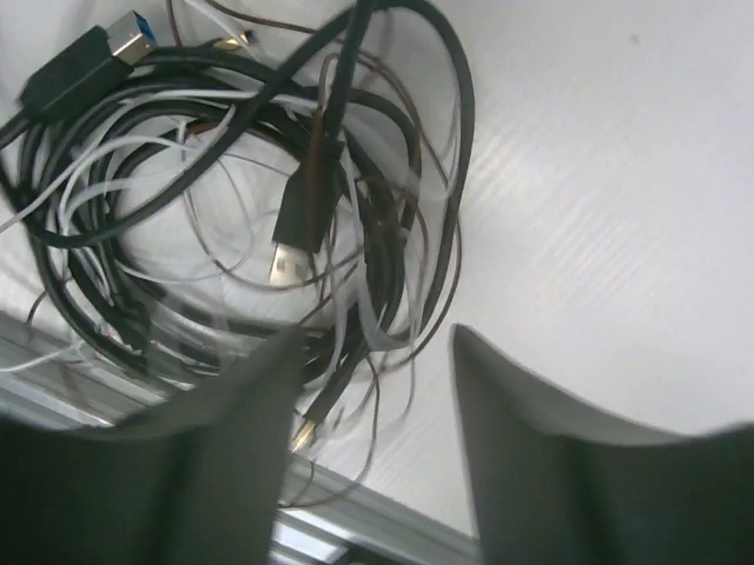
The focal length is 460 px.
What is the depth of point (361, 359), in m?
0.22
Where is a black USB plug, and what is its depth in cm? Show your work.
Pixel: (98, 61)
Edge pixels: (28, 115), (147, 24)
Size in pixels = sqrt((147 - 28)^2 + (115 - 24)^2) = 150 px
Physical size: about 5.4 cm
Distance from the camera = focal length * physical size / size in pixels = 460 * 5.4 / 150 = 16.6 cm
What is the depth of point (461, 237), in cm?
20.5
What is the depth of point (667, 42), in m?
0.17
